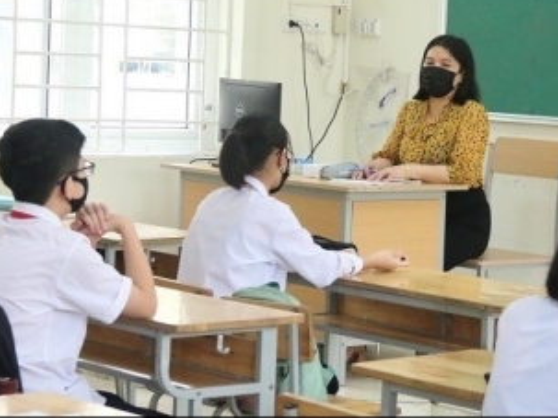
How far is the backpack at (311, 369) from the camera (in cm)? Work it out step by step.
Endpoints: (260, 285), (319, 400)
Real span ≈ 35.7 cm
Apparent span = √((319 − 260)² + (400 − 285)²) = 129 px
Focal length ≈ 1410 px
Distance = focal length × real span ÷ apparent span = 1410 × 35.7 ÷ 129 = 390.2 cm
